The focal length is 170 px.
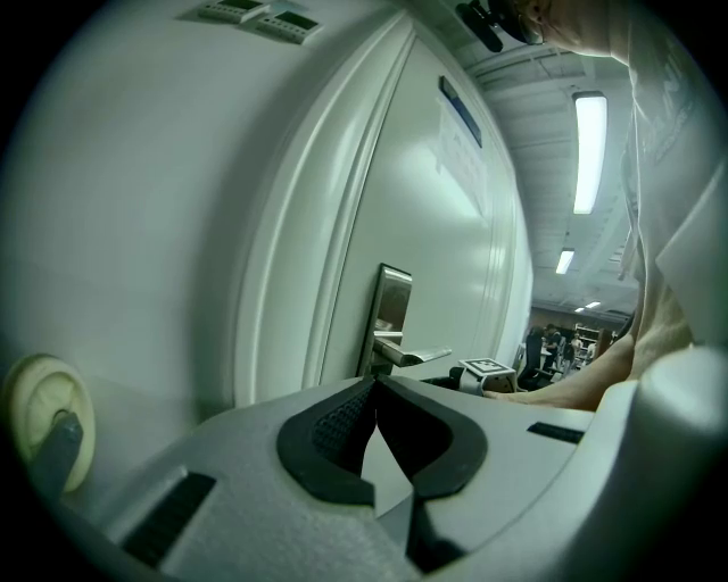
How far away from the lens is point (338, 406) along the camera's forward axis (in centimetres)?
6.8

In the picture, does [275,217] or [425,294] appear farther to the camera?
[425,294]

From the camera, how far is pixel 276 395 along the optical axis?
0.163m

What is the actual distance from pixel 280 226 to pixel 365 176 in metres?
0.147

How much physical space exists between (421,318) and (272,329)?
0.271m

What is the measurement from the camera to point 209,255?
0.120 meters

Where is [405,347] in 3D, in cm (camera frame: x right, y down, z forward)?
(7.1, 10.6, 31.7)

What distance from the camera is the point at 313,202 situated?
0.525 ft

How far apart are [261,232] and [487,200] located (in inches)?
28.03

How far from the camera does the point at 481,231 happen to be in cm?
48.9

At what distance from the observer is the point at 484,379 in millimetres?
184

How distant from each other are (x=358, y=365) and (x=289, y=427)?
0.214m

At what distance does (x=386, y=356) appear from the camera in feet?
0.821

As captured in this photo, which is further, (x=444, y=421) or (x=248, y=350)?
(x=248, y=350)

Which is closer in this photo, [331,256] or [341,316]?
[331,256]

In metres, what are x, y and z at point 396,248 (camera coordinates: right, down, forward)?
(0.045, -0.070, 0.268)

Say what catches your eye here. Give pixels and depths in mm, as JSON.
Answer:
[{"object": "lock plate", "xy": [391, 301], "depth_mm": 266}]

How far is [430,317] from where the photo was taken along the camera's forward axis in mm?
356
